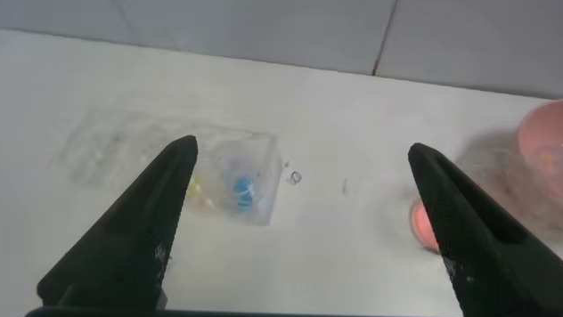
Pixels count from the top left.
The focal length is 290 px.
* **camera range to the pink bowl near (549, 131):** 34 cm
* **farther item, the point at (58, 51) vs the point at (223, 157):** The point at (58, 51)
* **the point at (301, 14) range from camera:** 38 cm
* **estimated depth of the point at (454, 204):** 9 cm
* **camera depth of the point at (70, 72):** 49 cm
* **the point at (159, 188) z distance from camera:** 9 cm
